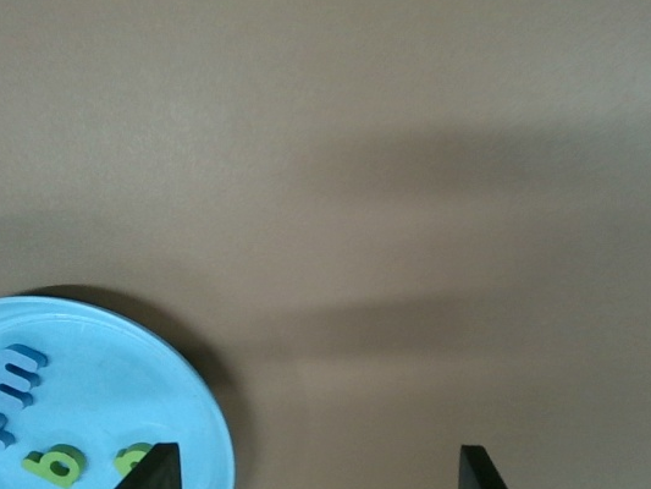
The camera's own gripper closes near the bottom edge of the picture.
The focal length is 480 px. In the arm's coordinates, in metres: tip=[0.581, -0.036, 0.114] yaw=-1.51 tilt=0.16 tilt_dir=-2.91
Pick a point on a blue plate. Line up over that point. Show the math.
Blue plate: pixel (192, 477)
Going straight down, the gripper lands at: (325, 347)
Error right in the picture ≈ -0.087 m
Error up in the picture ≈ -0.083 m
Picture right, in the arm's axes = (cos(yaw), sin(yaw)) = (cos(-1.51), sin(-1.51)) = (0.061, -0.998)
Picture up, in the arm's axes = (-sin(yaw), cos(yaw)) = (0.998, 0.061)
Move = error right * picture right + error up * picture up = -0.087 * (0.061, -0.998) + (-0.083) * (0.998, 0.061) = (-0.088, 0.082) m
Target = tip + move = (0.581, -0.036) + (-0.088, 0.082) = (0.493, 0.046) m
Length of the move = sqrt((-0.088)^2 + 0.082^2) = 0.120 m
Lined up already (within 0.02 m)? 0.120 >= 0.02, so no
